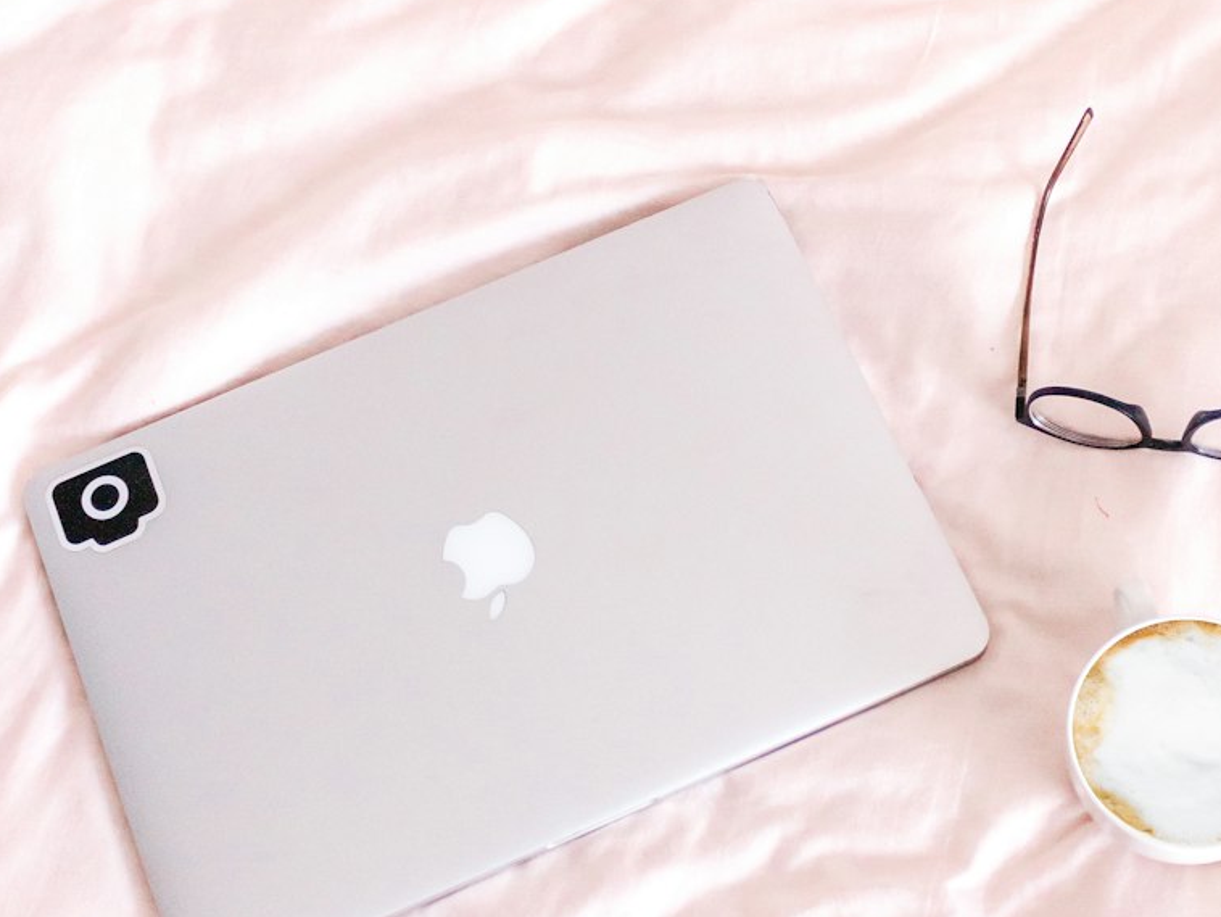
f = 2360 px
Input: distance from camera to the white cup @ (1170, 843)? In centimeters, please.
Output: 89.5
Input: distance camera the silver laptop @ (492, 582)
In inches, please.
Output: 38.5
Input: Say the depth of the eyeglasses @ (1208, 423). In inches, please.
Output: 38.6
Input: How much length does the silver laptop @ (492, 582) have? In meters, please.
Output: 0.349
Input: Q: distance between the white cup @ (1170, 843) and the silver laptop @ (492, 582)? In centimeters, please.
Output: 29.5
